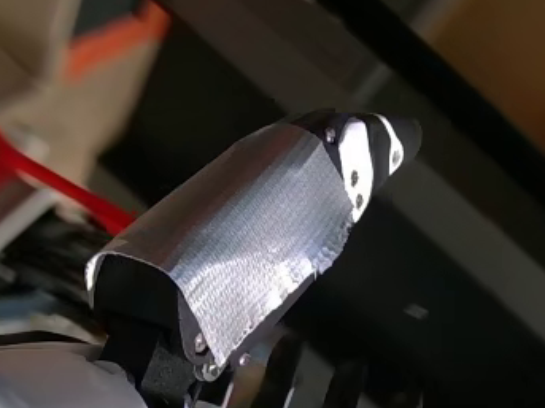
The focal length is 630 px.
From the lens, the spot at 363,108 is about 2.29 m away.
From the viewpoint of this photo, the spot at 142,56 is 2.90 m away.
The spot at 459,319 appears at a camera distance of 2.54 m.
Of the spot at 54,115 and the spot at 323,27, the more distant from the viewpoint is the spot at 54,115.
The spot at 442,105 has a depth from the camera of 0.71 m.
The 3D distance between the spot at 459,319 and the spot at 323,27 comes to 1.28 m.
